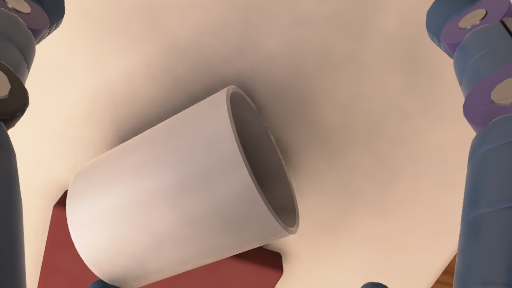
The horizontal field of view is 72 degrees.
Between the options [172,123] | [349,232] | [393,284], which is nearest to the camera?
[172,123]

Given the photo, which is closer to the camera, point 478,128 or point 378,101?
point 478,128

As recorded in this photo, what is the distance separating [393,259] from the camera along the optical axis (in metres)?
0.310

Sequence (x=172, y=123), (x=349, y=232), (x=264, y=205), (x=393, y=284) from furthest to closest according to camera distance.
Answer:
(x=393, y=284), (x=349, y=232), (x=172, y=123), (x=264, y=205)

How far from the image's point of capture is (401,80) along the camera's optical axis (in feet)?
0.762

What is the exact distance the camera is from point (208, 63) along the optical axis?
22.5cm

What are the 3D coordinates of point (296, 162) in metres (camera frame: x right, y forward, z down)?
(0.030, 0.261, 0.014)

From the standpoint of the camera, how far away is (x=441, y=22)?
121mm

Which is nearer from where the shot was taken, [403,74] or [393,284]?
[403,74]

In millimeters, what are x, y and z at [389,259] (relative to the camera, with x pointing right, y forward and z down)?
(117, 310, 101)

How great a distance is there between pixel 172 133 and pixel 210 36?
0.071 m

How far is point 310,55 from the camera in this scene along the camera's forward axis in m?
0.223

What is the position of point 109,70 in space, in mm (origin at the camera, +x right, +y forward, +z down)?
(-93, 225, -47)

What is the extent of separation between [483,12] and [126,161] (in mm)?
167

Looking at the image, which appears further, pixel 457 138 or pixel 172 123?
pixel 457 138

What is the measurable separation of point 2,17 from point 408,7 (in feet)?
0.664

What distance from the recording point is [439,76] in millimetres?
231

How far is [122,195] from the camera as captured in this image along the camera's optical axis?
0.180m

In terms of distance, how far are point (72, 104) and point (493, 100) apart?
23.6cm

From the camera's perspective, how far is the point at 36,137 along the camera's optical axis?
24.7 cm

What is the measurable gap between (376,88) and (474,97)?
0.156 metres

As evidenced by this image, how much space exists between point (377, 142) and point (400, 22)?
0.083 metres

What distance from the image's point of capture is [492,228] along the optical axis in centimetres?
5.9
